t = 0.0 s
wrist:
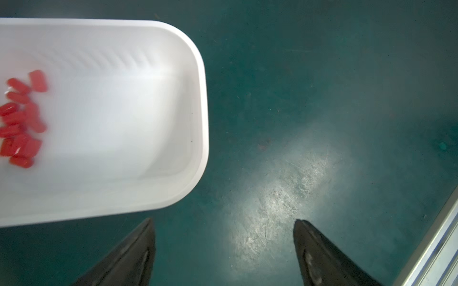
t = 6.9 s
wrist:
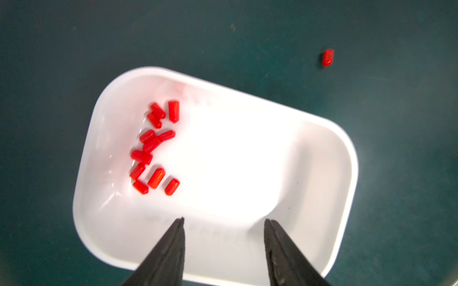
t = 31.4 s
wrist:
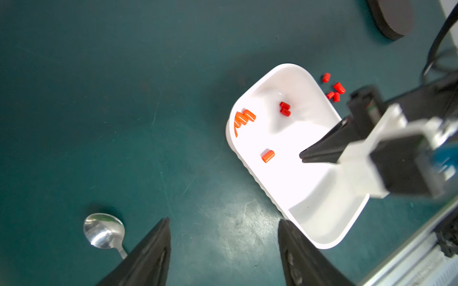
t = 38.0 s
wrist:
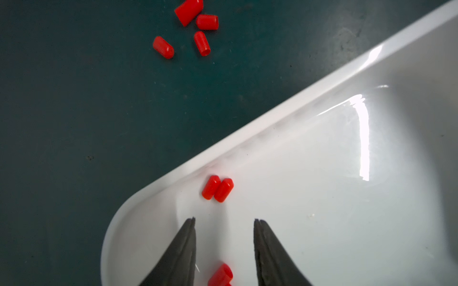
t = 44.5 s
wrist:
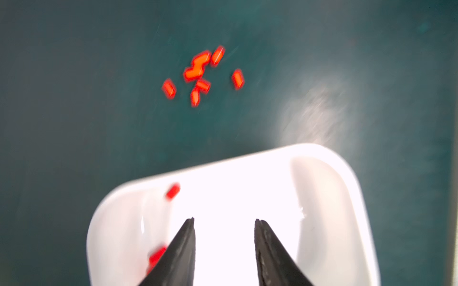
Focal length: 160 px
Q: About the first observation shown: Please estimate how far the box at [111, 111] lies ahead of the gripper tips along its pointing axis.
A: 0.127 m in the pointing direction.
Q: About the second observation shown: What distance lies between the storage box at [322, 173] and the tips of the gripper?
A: The gap is 0.152 m.
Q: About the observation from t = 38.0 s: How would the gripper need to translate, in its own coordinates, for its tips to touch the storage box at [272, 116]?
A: The move is 0.019 m right, 0.066 m up and 0.003 m forward.
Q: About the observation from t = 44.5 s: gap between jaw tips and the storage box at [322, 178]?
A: It's 0.139 m.
